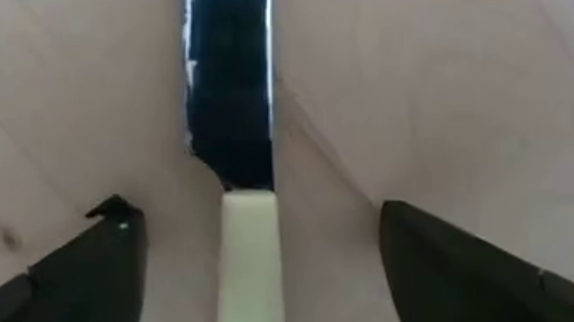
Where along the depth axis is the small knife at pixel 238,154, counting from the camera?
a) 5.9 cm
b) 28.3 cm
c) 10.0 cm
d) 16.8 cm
c) 10.0 cm
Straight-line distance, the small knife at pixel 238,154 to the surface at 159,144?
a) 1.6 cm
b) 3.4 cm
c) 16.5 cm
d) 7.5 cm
a) 1.6 cm
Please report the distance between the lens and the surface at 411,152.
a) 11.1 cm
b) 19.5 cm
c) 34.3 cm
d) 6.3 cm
a) 11.1 cm
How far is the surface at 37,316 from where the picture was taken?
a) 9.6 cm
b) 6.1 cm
b) 6.1 cm
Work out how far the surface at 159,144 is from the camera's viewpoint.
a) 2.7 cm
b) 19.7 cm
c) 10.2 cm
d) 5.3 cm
c) 10.2 cm
